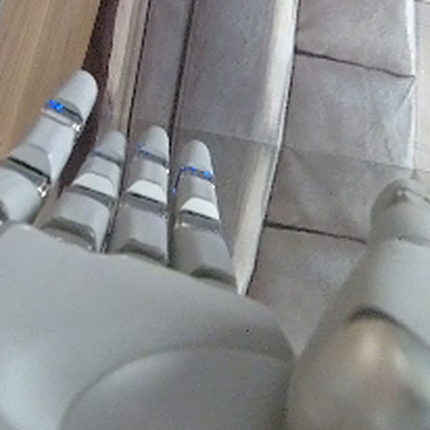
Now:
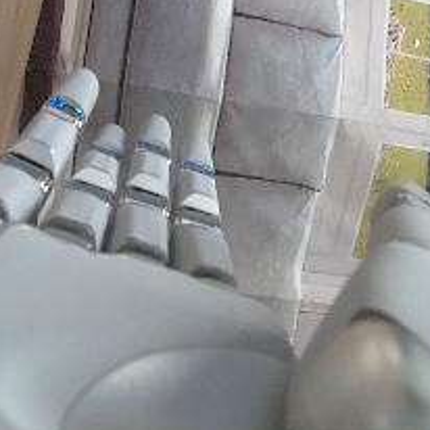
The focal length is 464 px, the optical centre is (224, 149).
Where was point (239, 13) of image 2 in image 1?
[300, 51]
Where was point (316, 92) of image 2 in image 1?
[386, 139]
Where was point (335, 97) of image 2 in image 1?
[407, 144]
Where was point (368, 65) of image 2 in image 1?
out of view
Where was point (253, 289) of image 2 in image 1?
hidden
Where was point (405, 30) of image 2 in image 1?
out of view
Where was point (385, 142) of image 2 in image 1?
out of view
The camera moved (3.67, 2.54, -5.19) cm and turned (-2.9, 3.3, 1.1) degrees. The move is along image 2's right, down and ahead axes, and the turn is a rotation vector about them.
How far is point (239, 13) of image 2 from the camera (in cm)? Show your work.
In image 1: (300, 51)
Lens distortion: small, but non-square pixels can throw off triangulation
Depth by eye ≈ 58.1 cm
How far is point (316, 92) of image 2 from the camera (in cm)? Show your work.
In image 1: (386, 139)
Lens distortion: small
With the camera's turn undone = (386, 139) rotated by (2.9, -3.3, -1.1) degrees = (356, 113)
Parallax in x = 356 - 316 = 40 px
Pixels from centre = 356 - 224 = 132 px
Depth = (focal length × move right - pixels from centre × move ahead) / parallax = (464 × 3.67 - 132 × (-5.19)) / 40 = (1702.88 - (-685.08)) / 40 = 2387.96 / 40 = 59.7 cm
